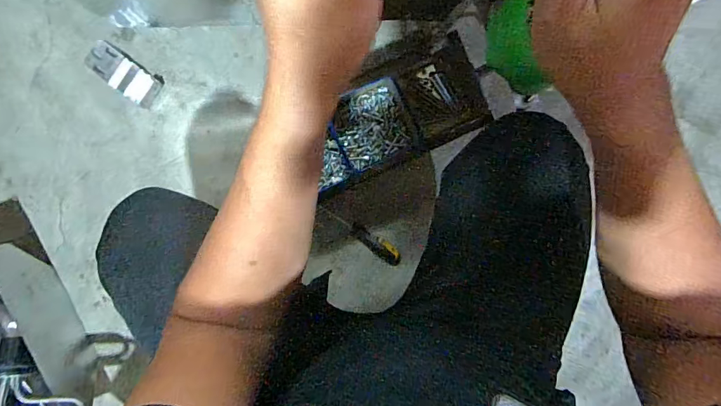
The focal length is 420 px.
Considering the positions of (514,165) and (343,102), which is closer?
(514,165)

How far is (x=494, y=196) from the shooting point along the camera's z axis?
1.836 feet

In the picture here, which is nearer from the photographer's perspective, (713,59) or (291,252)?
(291,252)

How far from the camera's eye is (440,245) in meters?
0.584

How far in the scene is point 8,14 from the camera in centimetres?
77.2

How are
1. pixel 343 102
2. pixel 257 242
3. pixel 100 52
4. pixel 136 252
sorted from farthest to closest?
pixel 100 52 → pixel 343 102 → pixel 136 252 → pixel 257 242

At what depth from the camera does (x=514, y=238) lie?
1.809 feet

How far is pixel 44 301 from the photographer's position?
770 mm

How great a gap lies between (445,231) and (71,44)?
0.754 meters

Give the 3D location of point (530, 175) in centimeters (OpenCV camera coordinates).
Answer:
(21.6, -3.5, 53.7)

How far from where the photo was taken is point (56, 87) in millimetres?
791

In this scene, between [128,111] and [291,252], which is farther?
[128,111]

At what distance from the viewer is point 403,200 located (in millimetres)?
798

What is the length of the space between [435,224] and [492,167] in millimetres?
110

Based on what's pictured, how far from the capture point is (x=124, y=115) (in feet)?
2.581

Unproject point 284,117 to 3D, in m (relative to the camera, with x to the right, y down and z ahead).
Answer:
(-0.042, -0.047, 0.233)

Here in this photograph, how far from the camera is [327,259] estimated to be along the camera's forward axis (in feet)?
2.666

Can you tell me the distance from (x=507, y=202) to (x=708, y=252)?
0.845ft

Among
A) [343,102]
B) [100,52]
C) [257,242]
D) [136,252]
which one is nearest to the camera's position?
[257,242]

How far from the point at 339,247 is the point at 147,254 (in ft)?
1.214

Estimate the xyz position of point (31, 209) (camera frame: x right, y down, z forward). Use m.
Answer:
(-0.629, 0.013, 0.809)

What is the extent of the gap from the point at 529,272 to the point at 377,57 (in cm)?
41.1

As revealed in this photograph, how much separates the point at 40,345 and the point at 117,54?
540 mm
